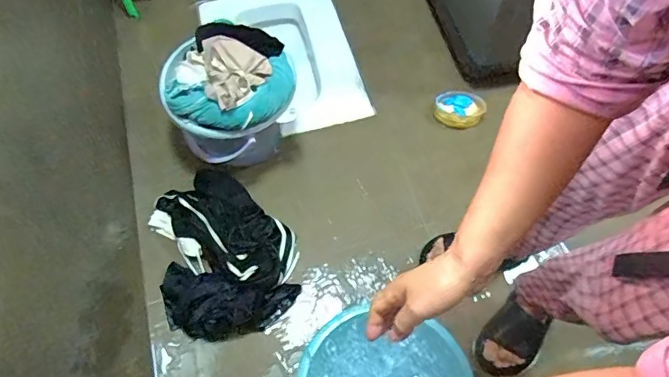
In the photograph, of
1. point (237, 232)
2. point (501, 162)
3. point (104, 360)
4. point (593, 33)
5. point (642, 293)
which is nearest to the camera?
point (593, 33)

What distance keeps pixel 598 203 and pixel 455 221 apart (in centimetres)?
51.1

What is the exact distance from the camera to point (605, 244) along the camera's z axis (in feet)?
2.357

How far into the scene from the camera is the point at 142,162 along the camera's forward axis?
4.410 ft

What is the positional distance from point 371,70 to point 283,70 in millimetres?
399

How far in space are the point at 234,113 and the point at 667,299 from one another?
79.9 centimetres

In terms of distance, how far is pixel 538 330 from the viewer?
3.520 feet

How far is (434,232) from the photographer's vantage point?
46.54 inches

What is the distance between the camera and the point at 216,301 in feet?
3.398

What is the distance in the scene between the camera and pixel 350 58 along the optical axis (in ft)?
4.848

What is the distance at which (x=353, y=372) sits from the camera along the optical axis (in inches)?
38.07

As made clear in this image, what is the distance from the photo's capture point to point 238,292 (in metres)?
1.060

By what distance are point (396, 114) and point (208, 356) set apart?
0.782m

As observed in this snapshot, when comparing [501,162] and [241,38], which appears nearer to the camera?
[501,162]

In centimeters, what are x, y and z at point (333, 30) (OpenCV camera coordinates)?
(-0.5, -50.2, 152.0)

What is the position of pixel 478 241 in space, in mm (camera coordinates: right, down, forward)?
(132, 49, 437)

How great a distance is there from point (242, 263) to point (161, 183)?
16.88 inches

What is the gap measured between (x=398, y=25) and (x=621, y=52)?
119.3 centimetres

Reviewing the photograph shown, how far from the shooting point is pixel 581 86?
37.7 cm

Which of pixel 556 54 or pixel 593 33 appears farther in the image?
pixel 556 54

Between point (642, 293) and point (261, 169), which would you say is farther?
point (261, 169)

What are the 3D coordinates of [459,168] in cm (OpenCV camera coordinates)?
(32.7, -5.2, 124.5)

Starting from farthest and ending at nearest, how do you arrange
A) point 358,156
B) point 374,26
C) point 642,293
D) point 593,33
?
1. point 374,26
2. point 358,156
3. point 642,293
4. point 593,33
